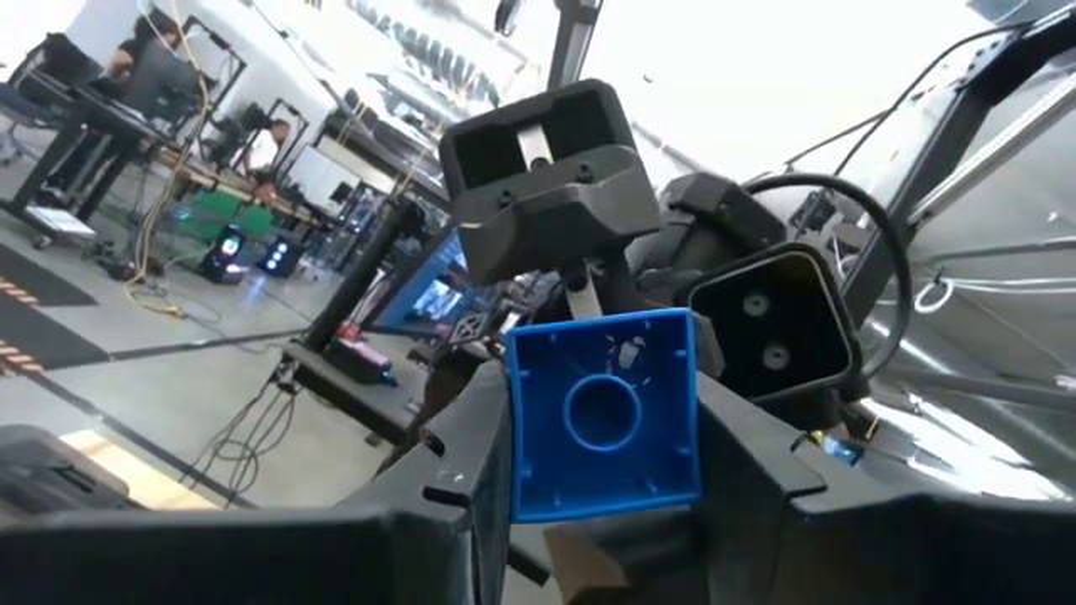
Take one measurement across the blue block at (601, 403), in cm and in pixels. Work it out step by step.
Actual size ≈ 3.4 cm
Opposite edges: (597, 319), (608, 513)
Apparent size = √((608 − 597)² + (513 − 319)²) = 194 px
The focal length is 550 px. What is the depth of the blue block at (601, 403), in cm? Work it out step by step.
Depth = focal length × actual size ÷ apparent size = 550 × 3.4 ÷ 194 = 9.6 cm
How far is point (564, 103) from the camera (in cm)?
18.0
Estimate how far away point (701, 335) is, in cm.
18.5
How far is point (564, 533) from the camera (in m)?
0.13
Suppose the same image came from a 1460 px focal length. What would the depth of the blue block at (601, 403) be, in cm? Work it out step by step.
Depth = focal length × actual size ÷ apparent size = 1460 × 3.4 ÷ 194 = 25.6 cm
